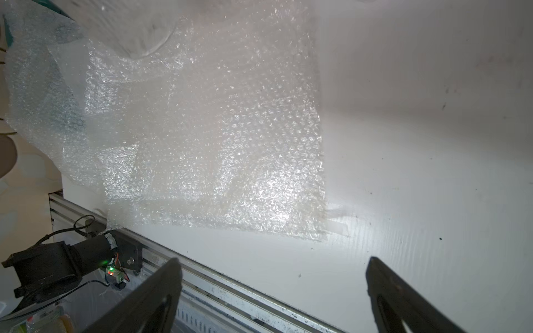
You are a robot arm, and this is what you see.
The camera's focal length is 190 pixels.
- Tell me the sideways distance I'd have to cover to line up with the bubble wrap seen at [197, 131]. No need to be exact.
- 11 cm to the left
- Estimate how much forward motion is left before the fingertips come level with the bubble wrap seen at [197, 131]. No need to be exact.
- 22 cm
